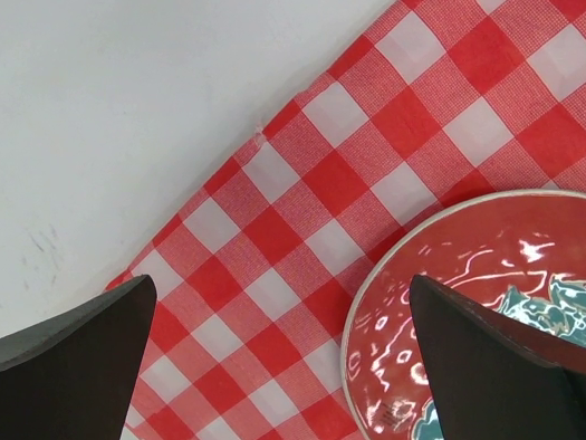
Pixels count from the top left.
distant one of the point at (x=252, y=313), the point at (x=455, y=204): The point at (x=252, y=313).
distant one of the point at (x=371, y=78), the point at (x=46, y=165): The point at (x=46, y=165).
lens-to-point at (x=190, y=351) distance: 328 mm.
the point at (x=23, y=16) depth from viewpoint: 324 mm.
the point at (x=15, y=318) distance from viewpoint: 366 mm.
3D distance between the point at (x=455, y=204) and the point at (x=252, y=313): 155 mm.
